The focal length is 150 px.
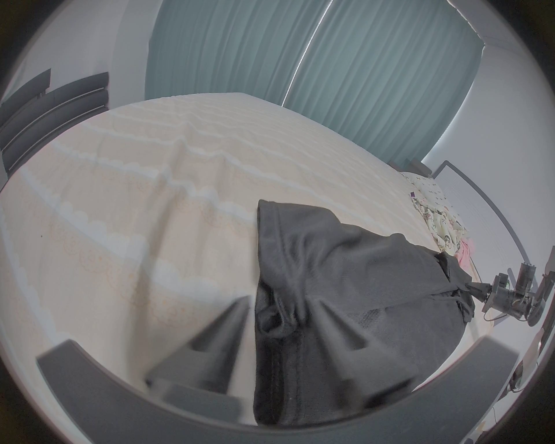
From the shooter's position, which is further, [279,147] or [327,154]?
[327,154]

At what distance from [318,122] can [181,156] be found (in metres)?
1.521

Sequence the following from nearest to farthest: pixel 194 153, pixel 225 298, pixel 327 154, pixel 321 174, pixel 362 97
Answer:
pixel 225 298, pixel 194 153, pixel 321 174, pixel 327 154, pixel 362 97

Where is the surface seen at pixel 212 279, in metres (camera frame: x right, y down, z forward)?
(-0.038, 0.034, 0.082)

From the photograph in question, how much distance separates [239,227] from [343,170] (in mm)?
317

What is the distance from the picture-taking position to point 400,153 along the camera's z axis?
4.362 ft

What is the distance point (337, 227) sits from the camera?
0.154 m

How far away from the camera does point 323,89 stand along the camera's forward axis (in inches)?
40.84

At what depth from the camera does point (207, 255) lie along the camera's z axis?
0.297ft

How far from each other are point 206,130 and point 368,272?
0.315 meters

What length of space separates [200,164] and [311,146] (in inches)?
12.46

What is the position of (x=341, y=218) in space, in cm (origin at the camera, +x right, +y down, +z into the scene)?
(8.3, -0.5, 18.4)

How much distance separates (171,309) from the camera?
0.208 ft

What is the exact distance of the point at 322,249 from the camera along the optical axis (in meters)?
0.135

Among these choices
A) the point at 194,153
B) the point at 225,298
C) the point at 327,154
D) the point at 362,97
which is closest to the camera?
the point at 225,298

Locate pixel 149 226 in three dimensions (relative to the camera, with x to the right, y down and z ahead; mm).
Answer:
(-89, 3, 85)

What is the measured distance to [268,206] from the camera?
144mm

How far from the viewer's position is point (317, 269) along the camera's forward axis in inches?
4.88

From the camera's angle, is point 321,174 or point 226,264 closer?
point 226,264

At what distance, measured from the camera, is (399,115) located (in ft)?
3.403

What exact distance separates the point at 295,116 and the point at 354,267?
88.6 cm

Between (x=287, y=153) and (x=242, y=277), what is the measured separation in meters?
0.236
